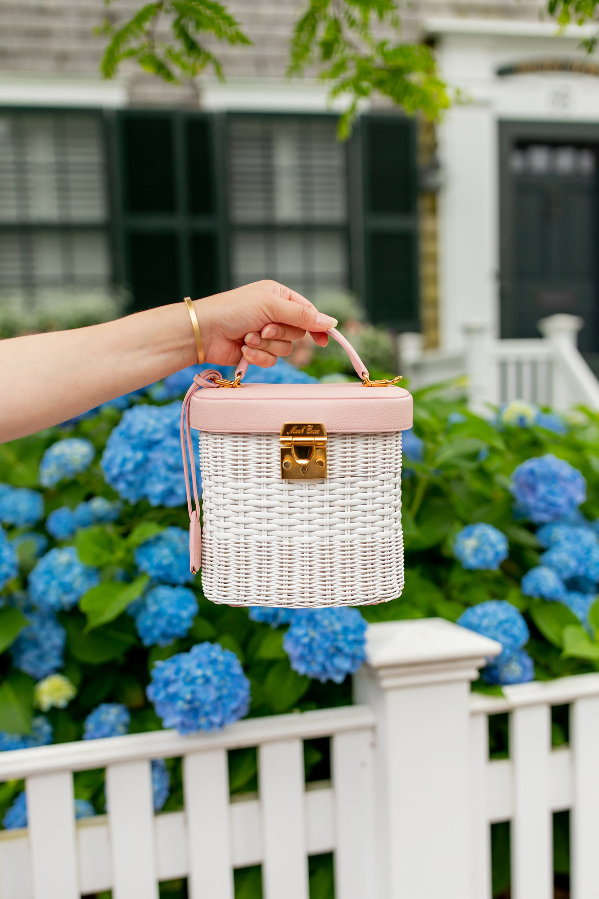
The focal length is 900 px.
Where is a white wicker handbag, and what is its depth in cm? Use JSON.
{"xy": [296, 488], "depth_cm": 80.2}
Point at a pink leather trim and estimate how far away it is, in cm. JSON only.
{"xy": [301, 408], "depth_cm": 78.1}
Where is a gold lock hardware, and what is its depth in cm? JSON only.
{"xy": [304, 451], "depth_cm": 78.9}
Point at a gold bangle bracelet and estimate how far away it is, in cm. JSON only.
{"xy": [195, 328], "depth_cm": 86.7}
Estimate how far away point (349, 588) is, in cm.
81.2
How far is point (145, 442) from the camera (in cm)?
107.1
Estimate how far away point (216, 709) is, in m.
0.936
